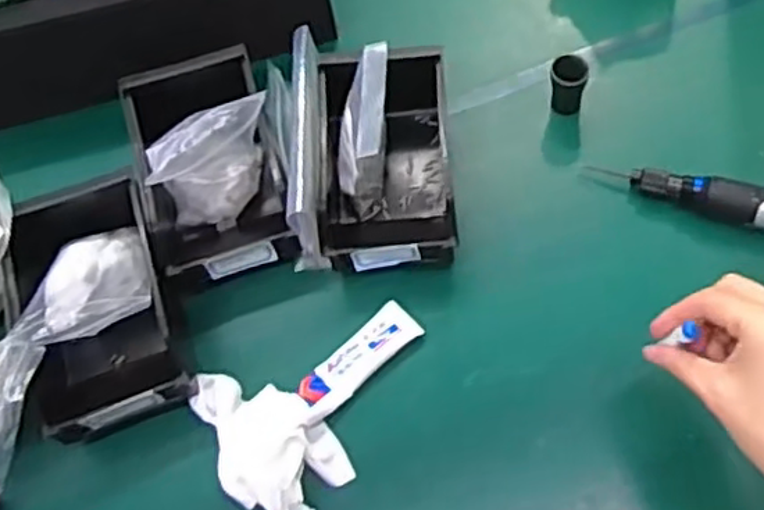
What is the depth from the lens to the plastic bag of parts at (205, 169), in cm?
64.1
